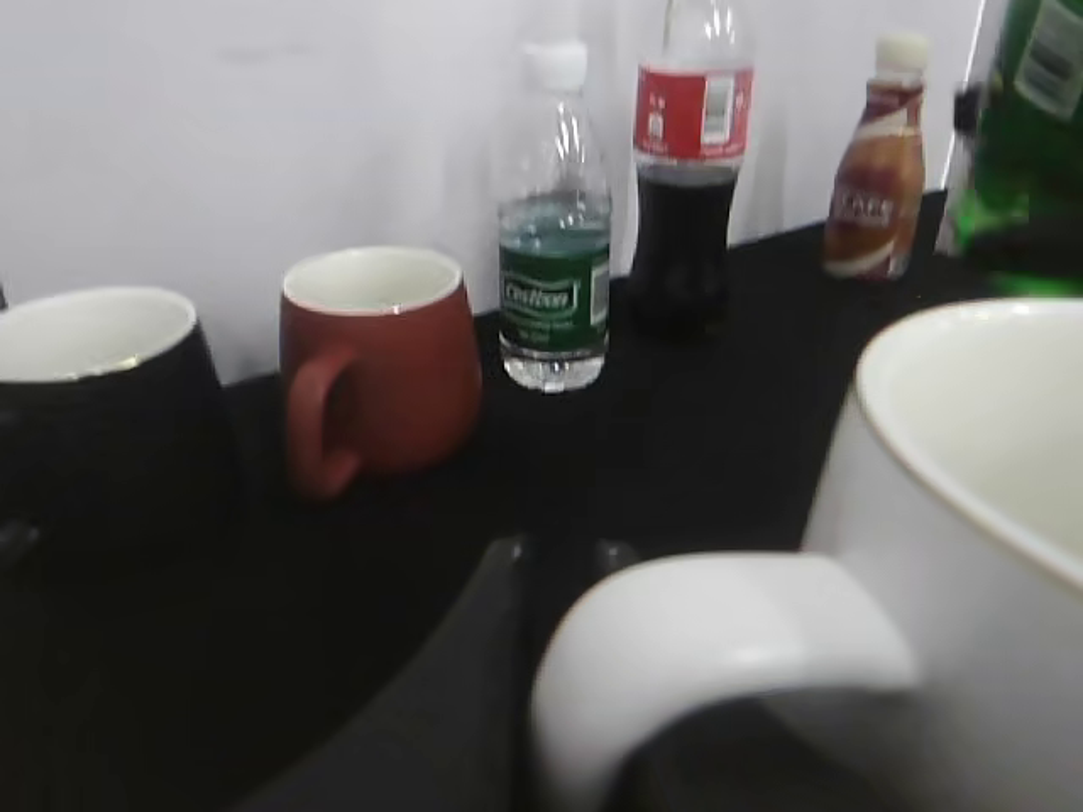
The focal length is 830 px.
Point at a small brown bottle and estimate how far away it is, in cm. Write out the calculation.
Pixel: (880, 161)
Edges: (861, 278), (908, 34)
Span in the image = sqrt((908 - 861)**2 + (278 - 34)**2) = 248 px
Real span ~ 14.5 cm
Depth = focal length * real span / span in the image = 830 * 14.5 / 248 = 48.5 cm
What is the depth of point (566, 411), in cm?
40.7
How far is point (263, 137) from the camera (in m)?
0.428
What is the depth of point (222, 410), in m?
0.338
